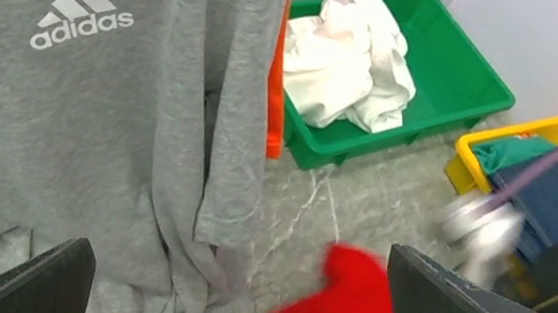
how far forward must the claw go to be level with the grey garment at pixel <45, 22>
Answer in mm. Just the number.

148

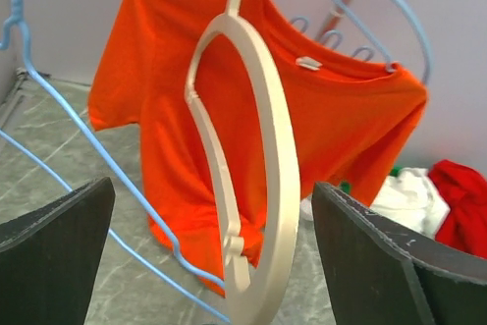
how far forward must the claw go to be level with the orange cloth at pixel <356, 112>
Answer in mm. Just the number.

302

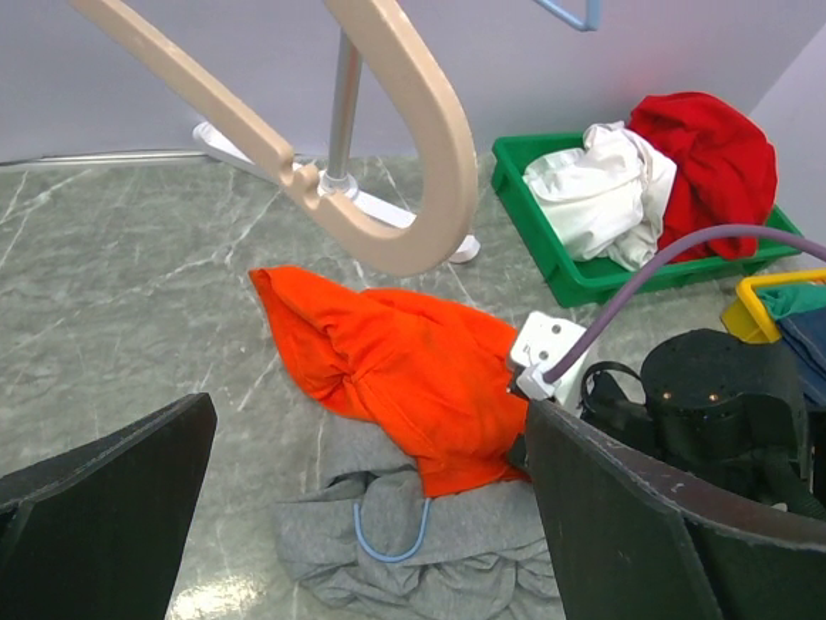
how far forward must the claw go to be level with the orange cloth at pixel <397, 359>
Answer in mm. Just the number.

218

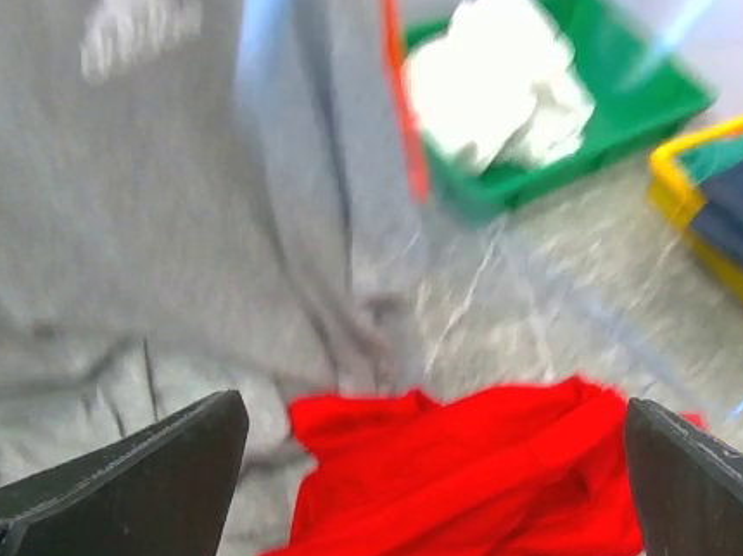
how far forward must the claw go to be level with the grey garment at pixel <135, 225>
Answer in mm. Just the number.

176

